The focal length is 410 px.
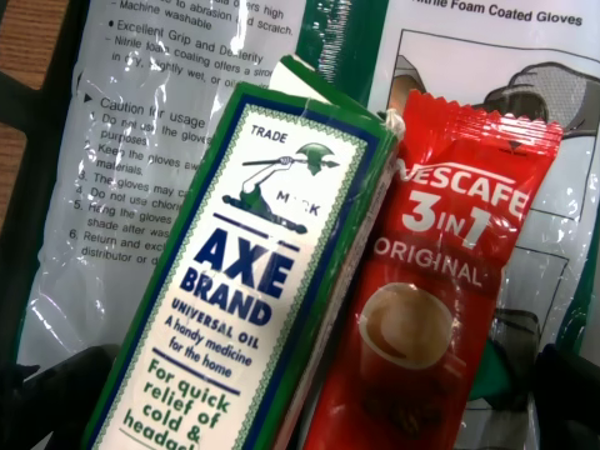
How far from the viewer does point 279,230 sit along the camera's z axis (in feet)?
0.231

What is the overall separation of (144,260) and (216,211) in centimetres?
3.5

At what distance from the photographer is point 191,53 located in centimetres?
10.2

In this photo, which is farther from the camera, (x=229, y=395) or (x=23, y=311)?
(x=23, y=311)

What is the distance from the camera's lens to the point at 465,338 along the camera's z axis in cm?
7.5

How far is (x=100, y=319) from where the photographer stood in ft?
0.318

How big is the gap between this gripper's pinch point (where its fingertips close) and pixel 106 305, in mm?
53

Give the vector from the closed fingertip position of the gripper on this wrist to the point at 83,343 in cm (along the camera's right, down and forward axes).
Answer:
(-5.5, -0.7, 0.1)

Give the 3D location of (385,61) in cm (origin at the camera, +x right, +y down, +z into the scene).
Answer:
(2.1, -4.1, 10.0)

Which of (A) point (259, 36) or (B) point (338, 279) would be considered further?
(A) point (259, 36)

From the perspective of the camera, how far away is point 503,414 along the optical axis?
0.281ft

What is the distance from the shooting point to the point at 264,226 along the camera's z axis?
0.233 ft

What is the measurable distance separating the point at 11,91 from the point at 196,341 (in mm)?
69

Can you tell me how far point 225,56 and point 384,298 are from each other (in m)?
0.071

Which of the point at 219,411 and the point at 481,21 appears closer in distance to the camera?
the point at 219,411

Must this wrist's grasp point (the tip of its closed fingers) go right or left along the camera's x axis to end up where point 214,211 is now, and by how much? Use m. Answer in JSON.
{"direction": "left", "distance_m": 0.020}

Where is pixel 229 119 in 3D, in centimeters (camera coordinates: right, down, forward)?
(-1.3, -1.9, 7.5)

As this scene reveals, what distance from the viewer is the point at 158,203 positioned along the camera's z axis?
99 millimetres

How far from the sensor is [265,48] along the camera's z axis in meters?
0.102

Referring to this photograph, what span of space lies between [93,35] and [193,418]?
92 mm

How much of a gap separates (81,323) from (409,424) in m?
0.076

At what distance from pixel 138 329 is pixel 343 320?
3.7cm

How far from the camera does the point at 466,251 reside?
0.252ft

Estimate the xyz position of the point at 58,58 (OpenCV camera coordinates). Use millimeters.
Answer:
(-57, -39, 99)
